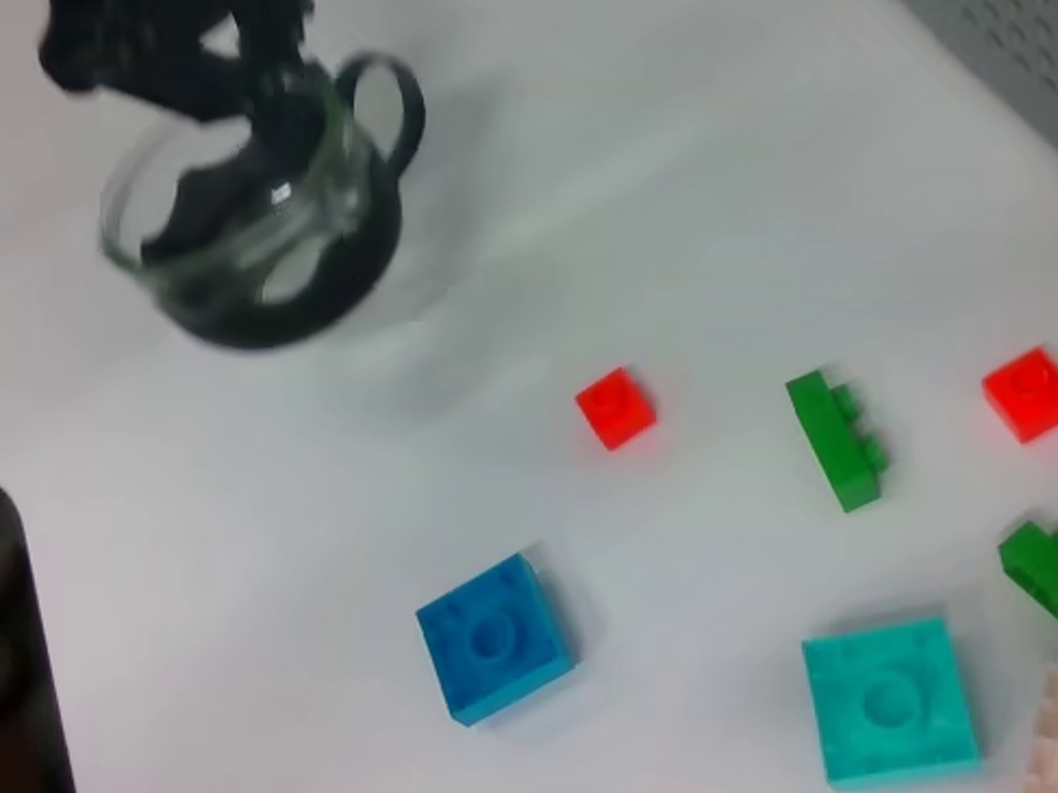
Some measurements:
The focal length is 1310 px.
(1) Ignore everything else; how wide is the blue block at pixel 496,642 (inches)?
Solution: Something like 1.3 in.
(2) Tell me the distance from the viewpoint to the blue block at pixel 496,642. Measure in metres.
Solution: Around 0.328 m.
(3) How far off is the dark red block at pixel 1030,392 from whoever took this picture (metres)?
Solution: Maybe 0.308 m.
